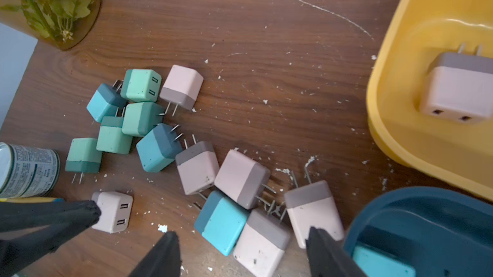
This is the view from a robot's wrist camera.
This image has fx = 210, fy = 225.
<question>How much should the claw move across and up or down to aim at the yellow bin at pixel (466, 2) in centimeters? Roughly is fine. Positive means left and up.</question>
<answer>(-20, 9)</answer>
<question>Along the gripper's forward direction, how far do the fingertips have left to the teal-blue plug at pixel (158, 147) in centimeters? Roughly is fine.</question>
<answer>17</answer>
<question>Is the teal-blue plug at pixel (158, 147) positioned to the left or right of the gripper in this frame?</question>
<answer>left</answer>
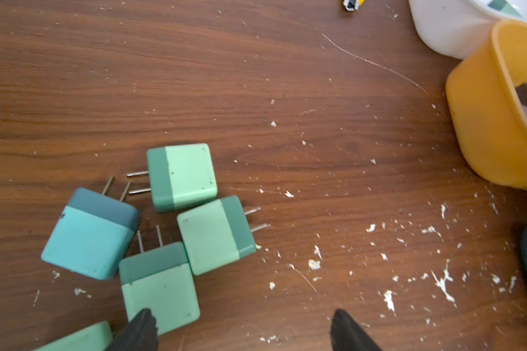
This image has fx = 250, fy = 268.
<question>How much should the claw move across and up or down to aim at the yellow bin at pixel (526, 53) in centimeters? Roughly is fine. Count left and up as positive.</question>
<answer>(-33, 7)</answer>
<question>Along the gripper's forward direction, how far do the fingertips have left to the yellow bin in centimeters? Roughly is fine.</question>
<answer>25</answer>
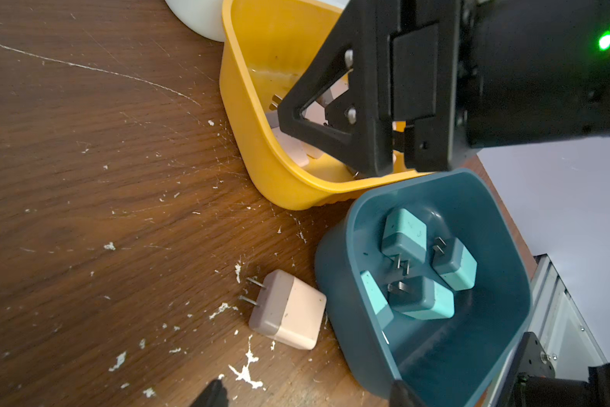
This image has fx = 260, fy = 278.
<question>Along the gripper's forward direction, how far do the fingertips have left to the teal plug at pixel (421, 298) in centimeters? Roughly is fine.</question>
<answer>12</answer>
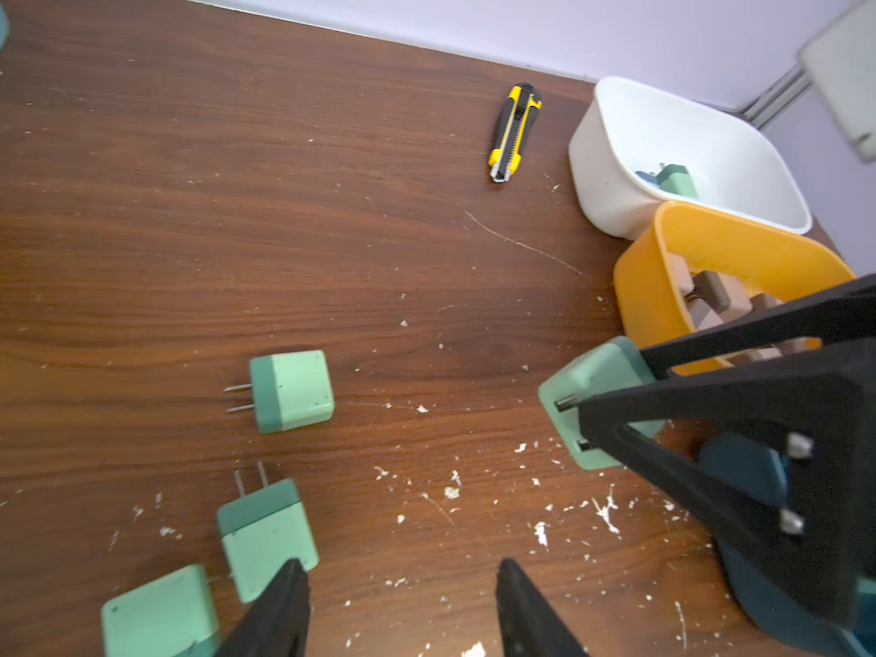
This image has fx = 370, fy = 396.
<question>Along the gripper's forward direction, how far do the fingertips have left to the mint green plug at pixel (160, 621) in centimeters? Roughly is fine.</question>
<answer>4</answer>
